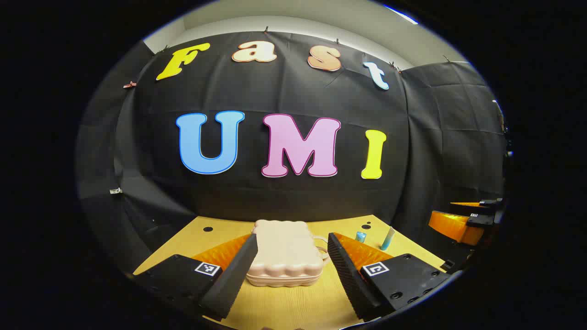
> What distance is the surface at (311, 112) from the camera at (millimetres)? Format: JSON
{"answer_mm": 649}
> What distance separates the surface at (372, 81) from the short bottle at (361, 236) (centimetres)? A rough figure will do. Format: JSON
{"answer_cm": 99}
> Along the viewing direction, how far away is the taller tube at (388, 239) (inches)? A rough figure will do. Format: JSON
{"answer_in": 18}
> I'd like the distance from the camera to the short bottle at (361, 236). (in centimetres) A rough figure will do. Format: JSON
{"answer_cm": 43}
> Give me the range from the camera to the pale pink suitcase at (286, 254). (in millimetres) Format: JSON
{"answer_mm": 339}
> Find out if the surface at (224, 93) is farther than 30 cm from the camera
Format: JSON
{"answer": true}
